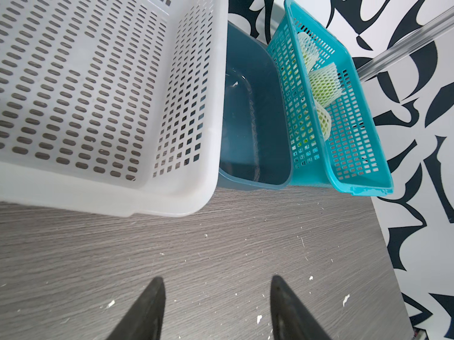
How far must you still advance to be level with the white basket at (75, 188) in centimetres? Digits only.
3.6

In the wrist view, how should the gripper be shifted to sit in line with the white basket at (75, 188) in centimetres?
left 7.7, up 3.0

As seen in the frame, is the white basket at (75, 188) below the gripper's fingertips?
no

